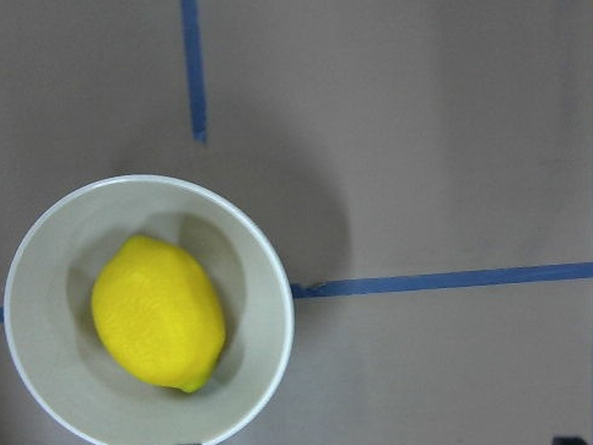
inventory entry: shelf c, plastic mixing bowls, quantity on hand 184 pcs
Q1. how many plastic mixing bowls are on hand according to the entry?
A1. the entry lists 184 pcs on hand.

Q2. Report the depth value at the bowl at (44, 311). Measure in cm.
A2. ~32.2 centimetres

Q3. Compute the depth of point (311, 59) in camera coordinates. Measure in cm.
A3. ~34.3 centimetres

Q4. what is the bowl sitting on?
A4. the bowl is sitting on a grey surface marked with strips of tape.

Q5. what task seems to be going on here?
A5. it looks like a pick-and-place task, moving a piece of fruit into or out of a bowl.

Q6. Find the real distance, not the image one, between point (170, 243) and point (311, 59). Measure in cm.
A6. ~14.2 centimetres

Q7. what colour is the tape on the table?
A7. the tape is blue.

